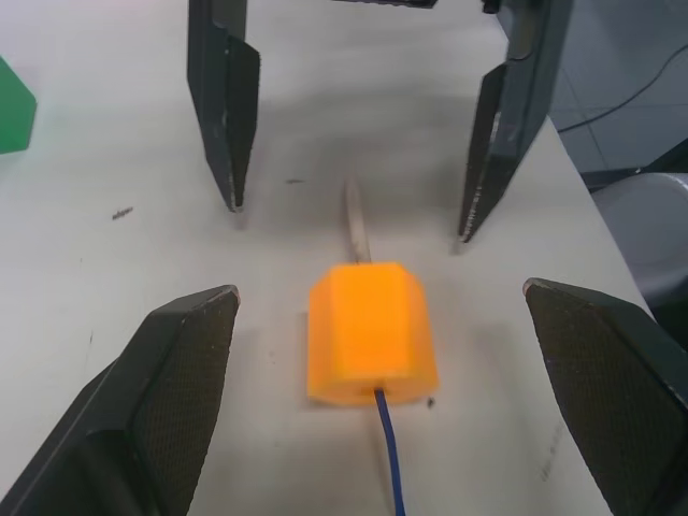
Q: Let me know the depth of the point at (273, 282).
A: Somewhere near 5.2 inches.
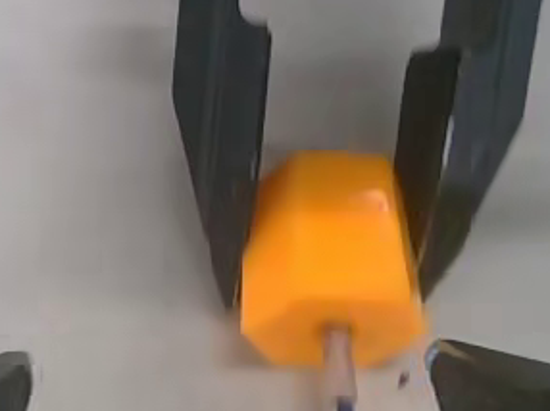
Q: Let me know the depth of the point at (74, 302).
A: Somewhere near 5.6 inches.
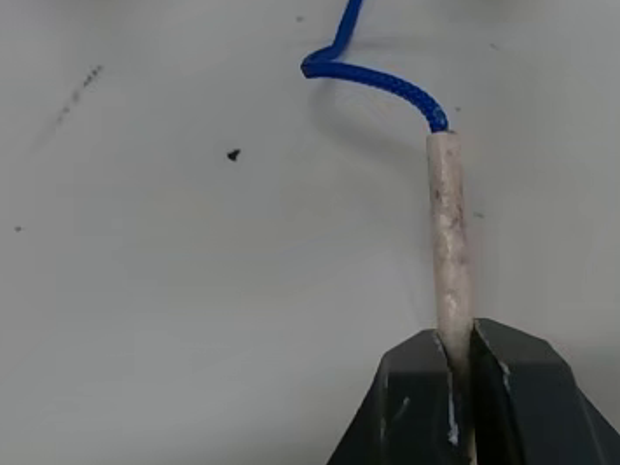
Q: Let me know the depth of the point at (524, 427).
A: Somewhere near 2.6 inches.
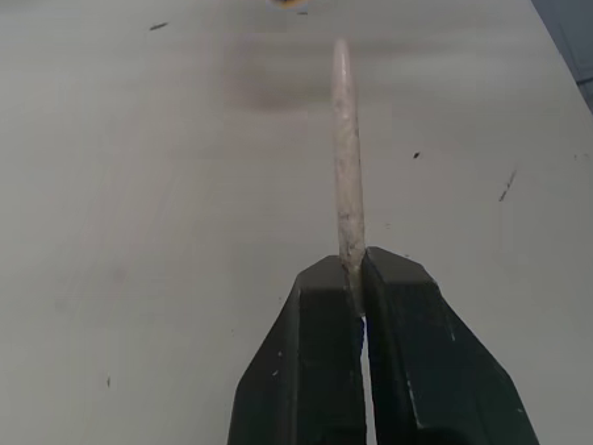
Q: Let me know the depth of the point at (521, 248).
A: Somewhere near 6.3 inches.
